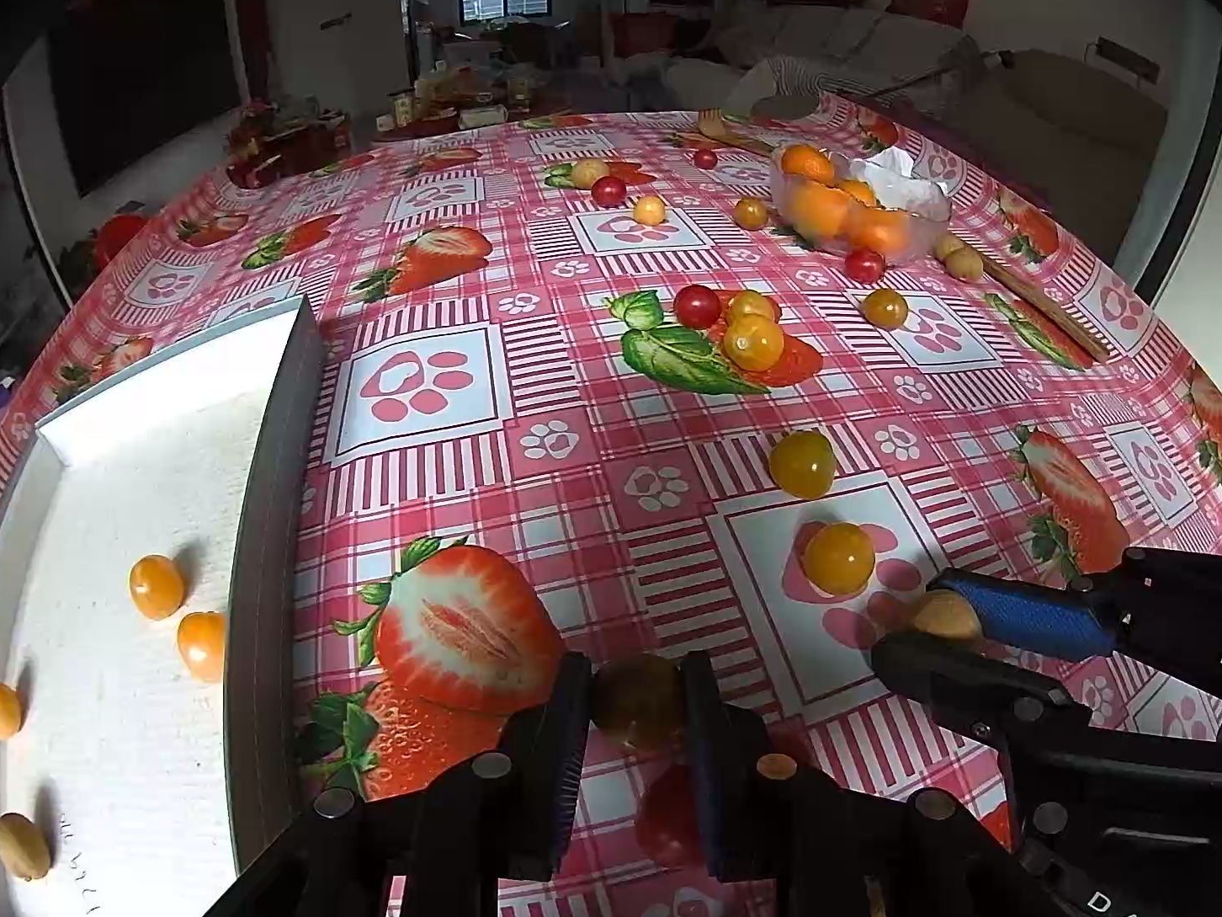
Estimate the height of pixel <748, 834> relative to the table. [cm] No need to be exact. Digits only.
5

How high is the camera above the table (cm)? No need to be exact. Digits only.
13

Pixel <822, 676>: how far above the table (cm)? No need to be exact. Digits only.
0

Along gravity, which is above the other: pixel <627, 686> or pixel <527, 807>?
pixel <527, 807>

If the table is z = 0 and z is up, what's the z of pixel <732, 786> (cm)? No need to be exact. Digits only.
4

